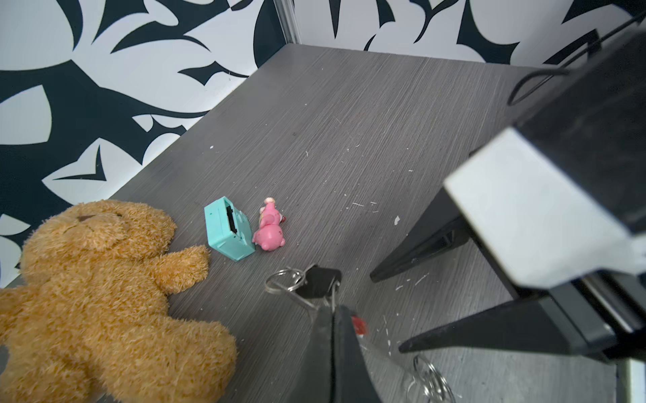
At what distance from the camera does pixel 444,226 appear? Answer in cm. Number only. -> 12.3
What depth does the camera see pixel 421,366 at? Answer in cm. Number only. -> 21.2
What distance separates pixel 263,137 from the camera? Answer in cm. Number only. -> 45.0
Say which is nearer to the lens: pixel 68,127 or pixel 75,316. -> pixel 75,316
distance from camera to pixel 473,117? Answer in cm. Number only. -> 37.3
What's the distance to pixel 377,182 from the camera position? Answer in cm. Number only. -> 33.6
Estimate the distance that separates pixel 75,316 and pixel 473,117. Answer in cm. Number only. -> 54.8
